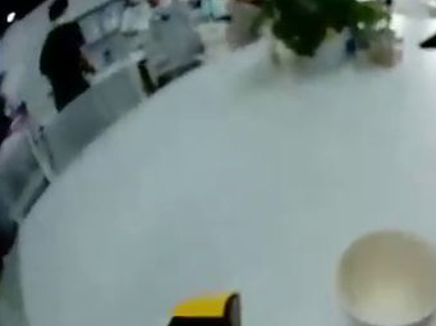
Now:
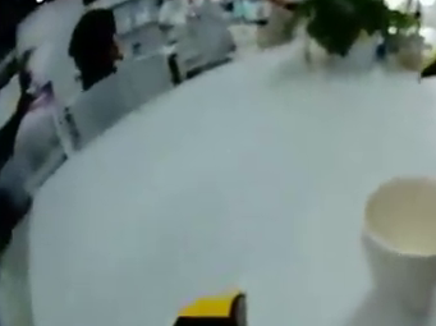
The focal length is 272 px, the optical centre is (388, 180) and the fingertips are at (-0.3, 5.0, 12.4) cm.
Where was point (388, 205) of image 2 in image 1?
[360, 264]
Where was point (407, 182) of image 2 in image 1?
[380, 235]
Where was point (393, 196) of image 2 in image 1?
[366, 250]
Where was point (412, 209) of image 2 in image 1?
[386, 264]
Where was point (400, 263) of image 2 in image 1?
out of view
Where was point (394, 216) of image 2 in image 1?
[368, 275]
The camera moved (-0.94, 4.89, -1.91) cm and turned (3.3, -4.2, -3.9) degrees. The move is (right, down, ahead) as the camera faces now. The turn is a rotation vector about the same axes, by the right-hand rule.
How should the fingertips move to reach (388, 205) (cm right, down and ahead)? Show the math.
Same point in image 1: (360, 264)
Lens distortion: small
Corrected for the turn = (360, 264) rotated by (-3.3, 4.2, 3.9) degrees = (373, 279)
Parallax in y = 279 − 205 = 74 px
Pixels from centre = 279 − 180 = 99 px
Depth = (focal length × move down − pixels from centre × move ahead) ÷ parallax = (272 × 4.89 − 99 × (-1.91)) ÷ 74 = (1330.08 − (-189.09)) ÷ 74 = 1519.17 ÷ 74 = 20.5 cm
Right of the camera = (x − centre x) × depth ÷ focal length = (388 − 388) × 20.5 ÷ 272 = 0.0 cm
Down from the camera = (y − centre y) × depth ÷ focal length = (205 − 180) × 20.5 ÷ 272 = 1.9 cm
Offset = (right, down, depth) − fingertips = (0.0, 1.9, 20.5) − (-0.3, 5.0, 12.4) = (0.3, -3.1, 8.1) cm
Between the fingers? no
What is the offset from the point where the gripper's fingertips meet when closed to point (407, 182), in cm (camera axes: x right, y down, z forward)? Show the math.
Same point in image 1: (380, 235)
Lens distortion: small
Corrected for the turn = (380, 235) rotated by (-3.3, 4.2, 3.9) degrees = (396, 252)
Parallax in y = 252 − 182 = 70 px
Pixels from centre = 252 − 180 = 72 px
Depth = (focal length × move down − pixels from centre × move ahead) ÷ parallax = (272 × 4.89 − 72 × (-1.91)) ÷ 70 = (1330.08 − (-137.52)) ÷ 70 = 1467.6 ÷ 70 = 21.0 cm
Right of the camera = (x − centre x) × depth ÷ focal length = (407 − 388) × 21.0 ÷ 272 = 1.5 cm
Down from the camera = (y − centre y) × depth ÷ focal length = (182 − 180) × 21.0 ÷ 272 = 0.2 cm
Offset = (right, down, depth) − fingertips = (1.5, 0.2, 21.0) − (-0.3, 5.0, 12.4) = (1.8, -4.8, 8.6) cm
Between the fingers? no
